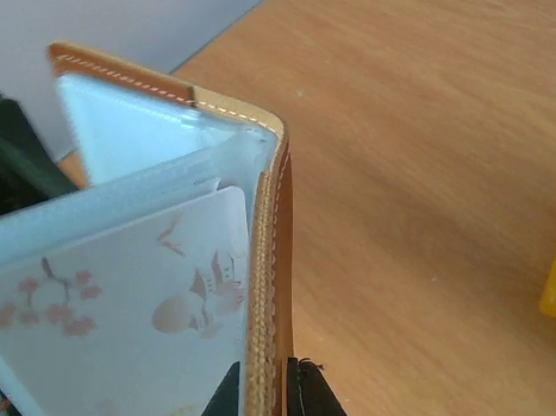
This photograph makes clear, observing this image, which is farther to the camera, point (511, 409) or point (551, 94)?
point (551, 94)

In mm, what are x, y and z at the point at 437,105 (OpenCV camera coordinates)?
(176, -113, 521)

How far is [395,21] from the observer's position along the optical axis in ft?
2.014

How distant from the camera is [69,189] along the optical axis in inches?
6.91

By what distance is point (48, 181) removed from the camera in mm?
179

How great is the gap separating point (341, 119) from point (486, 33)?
7.87 inches

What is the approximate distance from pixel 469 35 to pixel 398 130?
162 mm

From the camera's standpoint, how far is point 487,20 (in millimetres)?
569

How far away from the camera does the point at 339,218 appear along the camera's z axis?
1.571 feet

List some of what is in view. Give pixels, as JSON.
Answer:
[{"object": "card holder", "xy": [276, 283]}]

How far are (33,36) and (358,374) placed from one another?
0.590 m

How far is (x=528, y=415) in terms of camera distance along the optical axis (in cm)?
34.1

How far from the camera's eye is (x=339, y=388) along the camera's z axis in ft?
1.276

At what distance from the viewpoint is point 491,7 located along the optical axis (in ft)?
1.896

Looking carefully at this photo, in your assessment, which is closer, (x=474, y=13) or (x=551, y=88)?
(x=551, y=88)

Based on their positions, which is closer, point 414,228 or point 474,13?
point 414,228

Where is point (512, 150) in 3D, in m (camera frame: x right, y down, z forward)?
(0.231, -0.057, 0.463)

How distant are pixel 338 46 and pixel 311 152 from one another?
17.6cm
